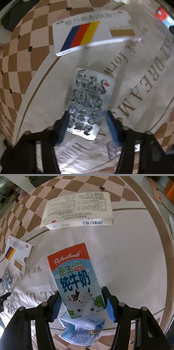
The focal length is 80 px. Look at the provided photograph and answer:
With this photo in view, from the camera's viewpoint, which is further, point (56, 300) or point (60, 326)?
point (60, 326)

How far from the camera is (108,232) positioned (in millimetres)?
151

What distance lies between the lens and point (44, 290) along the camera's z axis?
169 millimetres

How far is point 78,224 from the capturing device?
6.31 inches

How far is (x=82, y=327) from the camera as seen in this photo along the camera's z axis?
115 mm

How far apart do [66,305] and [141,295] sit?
14.9 cm

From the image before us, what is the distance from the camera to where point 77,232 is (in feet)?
0.530

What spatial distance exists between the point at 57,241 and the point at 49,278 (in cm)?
8.3

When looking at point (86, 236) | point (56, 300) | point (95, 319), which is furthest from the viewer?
point (86, 236)

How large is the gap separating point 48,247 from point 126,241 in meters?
0.166

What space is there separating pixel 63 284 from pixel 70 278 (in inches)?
0.44

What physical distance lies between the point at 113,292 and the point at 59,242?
0.150 m

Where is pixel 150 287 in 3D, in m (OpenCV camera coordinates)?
(0.140, 0.050, 0.136)

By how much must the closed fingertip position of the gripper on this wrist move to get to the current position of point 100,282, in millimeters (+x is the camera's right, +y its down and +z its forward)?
(28, -6, 24)

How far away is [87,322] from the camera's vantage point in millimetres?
117

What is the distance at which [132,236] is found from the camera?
144 mm

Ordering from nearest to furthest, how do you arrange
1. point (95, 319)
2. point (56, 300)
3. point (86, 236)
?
1. point (56, 300)
2. point (95, 319)
3. point (86, 236)

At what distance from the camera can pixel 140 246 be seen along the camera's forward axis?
142 millimetres

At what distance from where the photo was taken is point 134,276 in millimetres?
141

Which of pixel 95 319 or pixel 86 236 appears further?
pixel 86 236

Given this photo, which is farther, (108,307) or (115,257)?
(115,257)

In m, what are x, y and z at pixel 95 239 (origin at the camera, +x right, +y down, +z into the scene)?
(0.017, -0.045, 0.155)

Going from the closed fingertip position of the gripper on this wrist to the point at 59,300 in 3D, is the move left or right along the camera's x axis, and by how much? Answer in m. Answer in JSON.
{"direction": "left", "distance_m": 0.032}

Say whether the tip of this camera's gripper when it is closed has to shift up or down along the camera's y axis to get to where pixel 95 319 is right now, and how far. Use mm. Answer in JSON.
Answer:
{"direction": "down", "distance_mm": 57}

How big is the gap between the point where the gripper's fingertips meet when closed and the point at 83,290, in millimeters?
34

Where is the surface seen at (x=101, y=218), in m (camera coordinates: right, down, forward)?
(0.028, -0.087, 0.142)

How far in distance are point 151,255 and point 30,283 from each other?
0.978 feet
